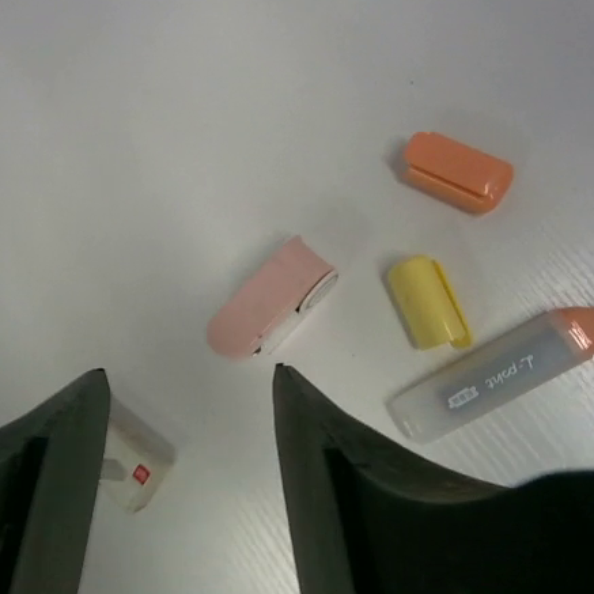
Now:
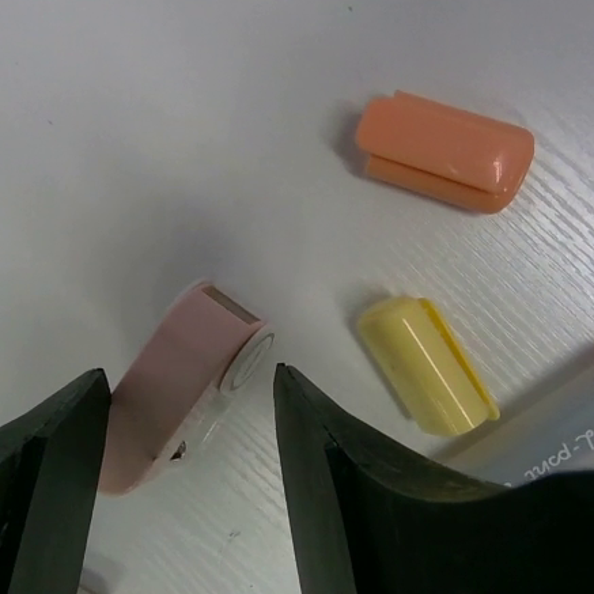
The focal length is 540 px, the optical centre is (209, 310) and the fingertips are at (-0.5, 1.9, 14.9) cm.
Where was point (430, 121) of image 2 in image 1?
[449, 150]
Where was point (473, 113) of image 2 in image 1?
[478, 151]
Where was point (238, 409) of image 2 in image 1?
[310, 323]
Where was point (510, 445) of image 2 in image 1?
[478, 365]
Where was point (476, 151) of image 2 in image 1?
[476, 170]
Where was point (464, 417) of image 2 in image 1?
[447, 334]
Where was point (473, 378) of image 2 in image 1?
[458, 312]
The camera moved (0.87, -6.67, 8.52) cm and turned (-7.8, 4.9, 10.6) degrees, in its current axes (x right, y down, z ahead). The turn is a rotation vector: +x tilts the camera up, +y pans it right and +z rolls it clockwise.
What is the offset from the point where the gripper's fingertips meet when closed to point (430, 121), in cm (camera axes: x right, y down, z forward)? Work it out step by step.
Match in image 1: (449, 150)
Lens distortion: small
Corrected for the turn = (449, 150) rotated by (7.8, -4.9, -10.6) degrees = (367, 34)
Disparity in y = 34 - 121 = -87 px
Pixels from centre = 34 - 310 = -276 px
Depth = (focal length * move down - pixels from centre * move ahead) / disparity = (540 * (-6.67) - (-276) * 8.52) / (-87) = (-3601.8 - (-2351.52)) / (-87) = -1250.28 / (-87) = 14.4 cm
Right of the camera = (x - centre x) * depth / focal length = (430 - 209) * 14.4 / 540 = 5.9 cm
Down from the camera = (y - centre y) * depth / focal length = (121 - 310) * 14.4 / 540 = -5.0 cm
From the fingertips = (right, down, depth) - fingertips = (5.9, -5.0, 14.4) - (-0.5, 1.9, 14.9) = (6.4, -6.9, -0.5) cm
Between the fingers? no
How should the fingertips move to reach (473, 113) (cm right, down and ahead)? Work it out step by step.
Match in image 1: (478, 151)
Lens distortion: small
Corrected for the turn = (478, 151) rotated by (7.8, -4.9, -10.6) degrees = (395, 31)
Disparity in y = 31 - 113 = -82 px
Pixels from centre = 31 - 310 = -279 px
Depth = (focal length * move down - pixels from centre * move ahead) / disparity = (540 * (-6.67) - (-279) * 8.52) / (-82) = (-3601.8 - (-2377.08)) / (-82) = -1224.72 / (-82) = 14.9 cm
Right of the camera = (x - centre x) * depth / focal length = (473 - 209) * 14.9 / 540 = 7.3 cm
Down from the camera = (y - centre y) * depth / focal length = (113 - 310) * 14.9 / 540 = -5.4 cm
From the fingertips = (right, down, depth) - fingertips = (7.3, -5.4, 14.9) - (-0.5, 1.9, 14.9) = (7.8, -7.3, 0.0) cm
Between the fingers? no
